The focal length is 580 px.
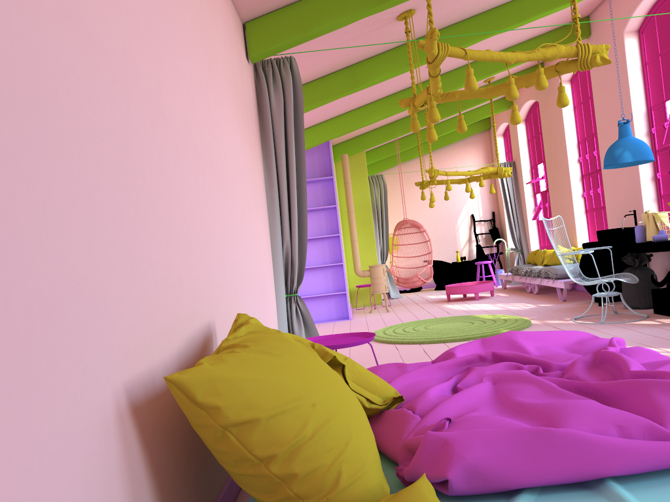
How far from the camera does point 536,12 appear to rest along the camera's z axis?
6.49 meters

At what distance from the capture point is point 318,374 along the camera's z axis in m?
1.90

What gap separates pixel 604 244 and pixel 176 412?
21.9ft

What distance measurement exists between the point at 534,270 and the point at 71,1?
945cm

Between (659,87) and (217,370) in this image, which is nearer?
(217,370)

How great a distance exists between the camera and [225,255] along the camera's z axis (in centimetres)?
299

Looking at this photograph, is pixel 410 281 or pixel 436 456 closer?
pixel 436 456

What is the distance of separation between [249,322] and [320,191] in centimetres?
753

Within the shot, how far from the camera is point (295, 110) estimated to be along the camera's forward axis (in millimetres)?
4910

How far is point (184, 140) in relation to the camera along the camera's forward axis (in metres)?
2.45

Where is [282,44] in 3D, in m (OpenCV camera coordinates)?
(-0.41, -1.67, 4.54)

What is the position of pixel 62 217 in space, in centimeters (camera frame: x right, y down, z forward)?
(-62, -9, 132)

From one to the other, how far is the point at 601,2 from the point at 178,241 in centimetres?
801

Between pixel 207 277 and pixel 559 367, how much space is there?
5.43ft

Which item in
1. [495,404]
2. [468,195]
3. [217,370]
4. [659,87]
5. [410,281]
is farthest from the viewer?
[468,195]

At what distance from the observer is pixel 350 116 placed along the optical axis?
8.57m

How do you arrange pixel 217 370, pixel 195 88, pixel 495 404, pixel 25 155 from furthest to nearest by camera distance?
pixel 195 88 → pixel 495 404 → pixel 217 370 → pixel 25 155

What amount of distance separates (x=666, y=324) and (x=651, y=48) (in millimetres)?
3756

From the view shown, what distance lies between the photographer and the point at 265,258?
4.36 m

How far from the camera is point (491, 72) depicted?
851 cm

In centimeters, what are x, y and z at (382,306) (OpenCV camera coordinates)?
(91, 93, 1108)

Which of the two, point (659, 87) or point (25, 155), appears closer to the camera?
point (25, 155)

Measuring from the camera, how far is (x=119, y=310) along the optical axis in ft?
5.18
